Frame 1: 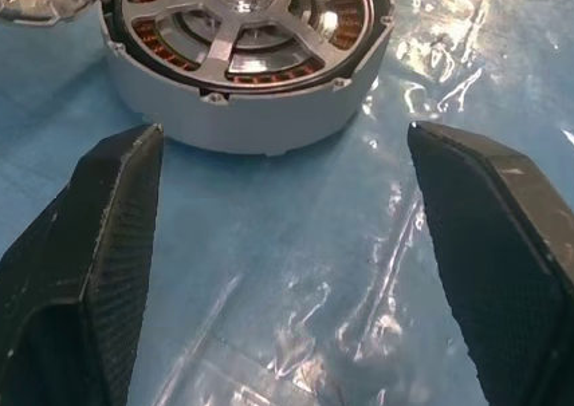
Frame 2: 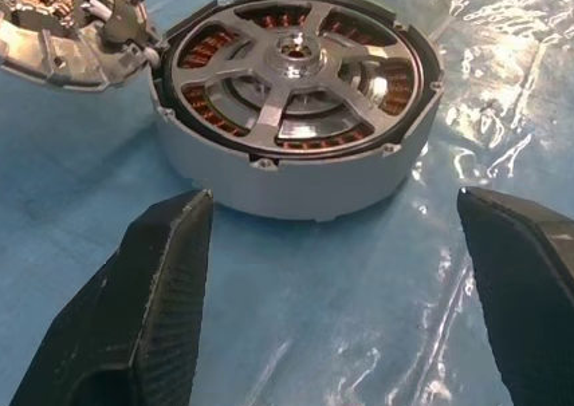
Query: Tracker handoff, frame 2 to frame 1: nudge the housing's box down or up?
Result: up
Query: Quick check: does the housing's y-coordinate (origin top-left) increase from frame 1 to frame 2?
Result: yes
